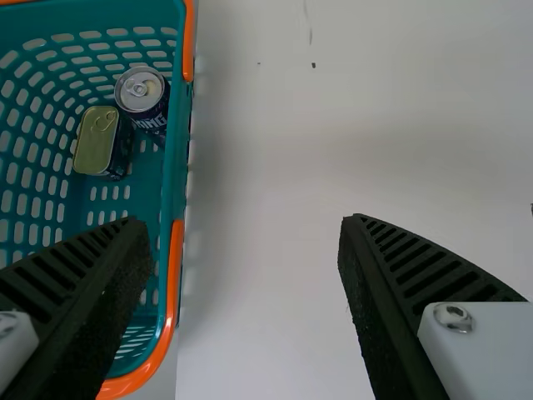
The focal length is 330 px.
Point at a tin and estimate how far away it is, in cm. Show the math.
Pixel: (96, 140)
Endpoints: (97, 175), (112, 105)
Size in pixels = sqrt((112 - 97)^2 + (175 - 105)^2) = 72 px
Real size ≈ 10.2 cm
Distance = focal length * real size / size in pixels = 330 * 10.2 / 72 = 46.7 cm
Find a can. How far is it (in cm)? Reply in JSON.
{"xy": [141, 90], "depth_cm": 33.6}
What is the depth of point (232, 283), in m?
0.293
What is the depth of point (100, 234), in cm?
9.9
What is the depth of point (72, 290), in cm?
7.9
